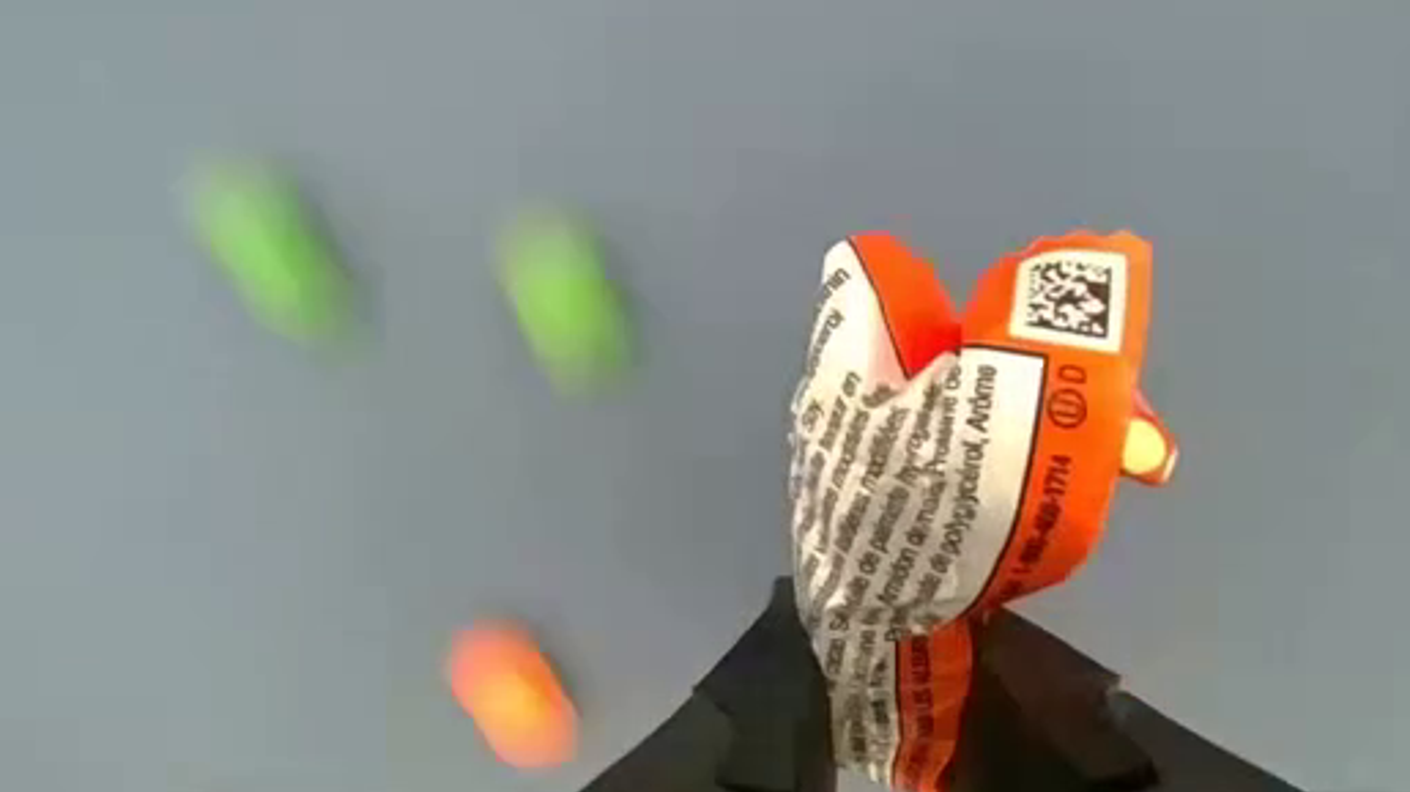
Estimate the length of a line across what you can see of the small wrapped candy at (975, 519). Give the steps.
Physical span ≈ 2.6 cm
Edge pixels: (792, 519), (1104, 519)
Apparent span = 1104 - 792 = 312 px
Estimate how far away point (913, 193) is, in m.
0.117
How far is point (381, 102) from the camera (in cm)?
11.0
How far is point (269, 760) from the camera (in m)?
0.134
